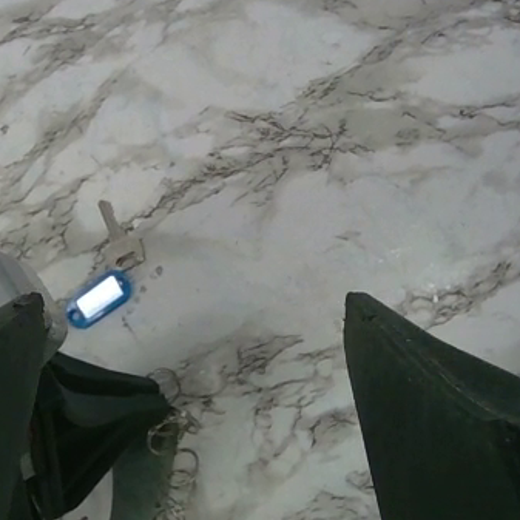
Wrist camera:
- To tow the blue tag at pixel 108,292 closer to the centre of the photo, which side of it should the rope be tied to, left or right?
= right
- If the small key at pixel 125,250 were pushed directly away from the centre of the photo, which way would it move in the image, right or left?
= left
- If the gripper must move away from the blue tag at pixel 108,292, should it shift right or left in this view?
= right
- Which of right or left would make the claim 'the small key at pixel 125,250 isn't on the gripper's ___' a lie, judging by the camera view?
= left
